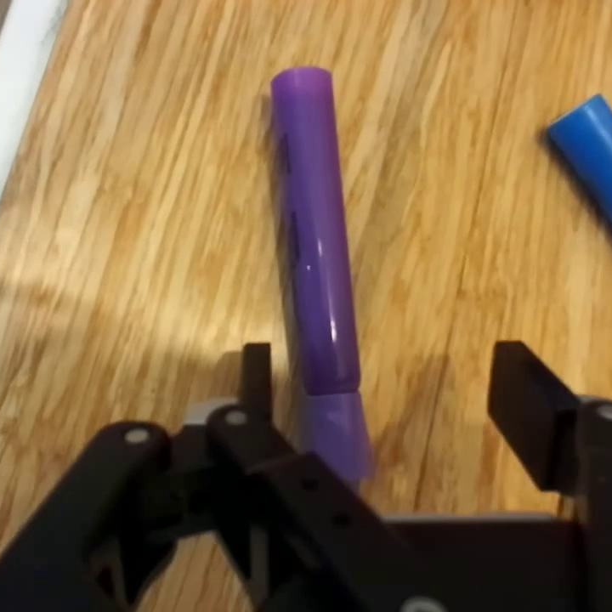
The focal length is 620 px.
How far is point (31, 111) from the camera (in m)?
0.177
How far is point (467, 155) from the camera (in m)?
0.205
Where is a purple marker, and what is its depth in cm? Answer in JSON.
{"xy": [321, 256], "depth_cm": 17.3}
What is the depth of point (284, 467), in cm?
9.9
